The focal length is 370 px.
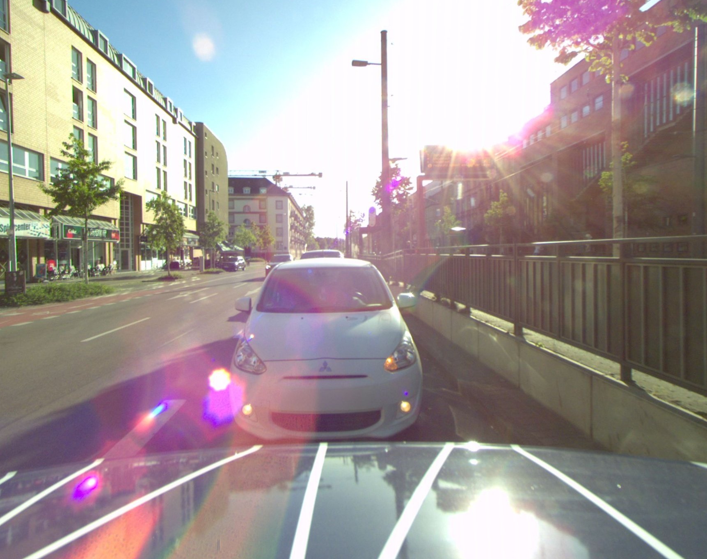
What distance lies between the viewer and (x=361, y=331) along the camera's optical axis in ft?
11.5

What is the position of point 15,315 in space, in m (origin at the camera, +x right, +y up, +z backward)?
(-11.27, -1.18, -11.63)

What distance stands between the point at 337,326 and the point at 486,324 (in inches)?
87.1

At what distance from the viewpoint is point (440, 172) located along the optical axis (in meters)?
8.58

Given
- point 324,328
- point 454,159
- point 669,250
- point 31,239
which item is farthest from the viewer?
point 669,250

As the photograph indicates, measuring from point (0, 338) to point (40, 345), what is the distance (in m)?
1.83

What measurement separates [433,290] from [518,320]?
10.4ft

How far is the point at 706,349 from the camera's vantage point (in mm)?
2129

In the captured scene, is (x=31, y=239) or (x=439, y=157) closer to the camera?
(x=439, y=157)

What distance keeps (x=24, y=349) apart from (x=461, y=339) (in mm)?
8201

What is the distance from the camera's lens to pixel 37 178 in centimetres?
2118

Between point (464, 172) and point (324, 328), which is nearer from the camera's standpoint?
point (324, 328)

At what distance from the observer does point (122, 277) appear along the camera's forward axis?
27118 millimetres

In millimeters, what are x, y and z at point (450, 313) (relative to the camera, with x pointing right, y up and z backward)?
(1466, -510, -5993)

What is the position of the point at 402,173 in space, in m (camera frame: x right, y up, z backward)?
(2.26, 5.12, -17.89)

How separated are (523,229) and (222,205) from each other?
4405 centimetres

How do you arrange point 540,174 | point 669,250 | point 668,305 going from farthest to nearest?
point 540,174 → point 669,250 → point 668,305

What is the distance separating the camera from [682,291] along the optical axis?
2.23 meters

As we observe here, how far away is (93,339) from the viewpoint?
7.63 meters

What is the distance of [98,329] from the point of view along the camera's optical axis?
8721 millimetres

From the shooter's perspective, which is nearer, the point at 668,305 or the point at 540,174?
the point at 668,305

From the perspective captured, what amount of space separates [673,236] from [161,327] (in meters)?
37.1

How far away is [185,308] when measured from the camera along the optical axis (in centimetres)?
1195
